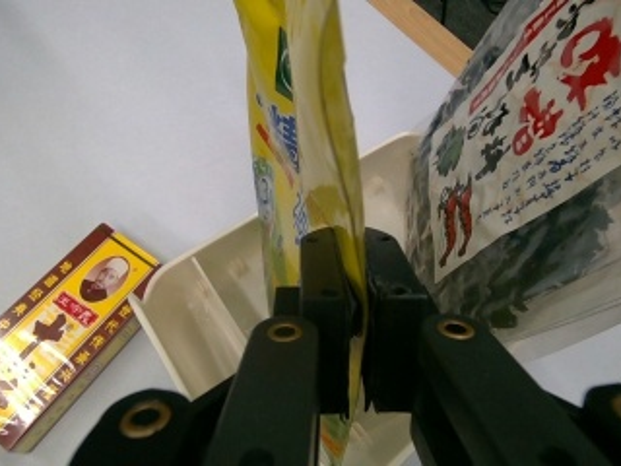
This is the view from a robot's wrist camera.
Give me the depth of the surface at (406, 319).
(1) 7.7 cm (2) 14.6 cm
1
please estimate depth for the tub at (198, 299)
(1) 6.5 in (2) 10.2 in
2
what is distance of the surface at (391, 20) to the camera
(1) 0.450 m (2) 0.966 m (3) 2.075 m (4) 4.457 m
1
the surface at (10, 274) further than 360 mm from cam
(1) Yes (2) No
2
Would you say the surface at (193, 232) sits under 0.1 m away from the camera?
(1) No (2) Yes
1
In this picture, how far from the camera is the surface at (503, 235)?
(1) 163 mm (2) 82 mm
1
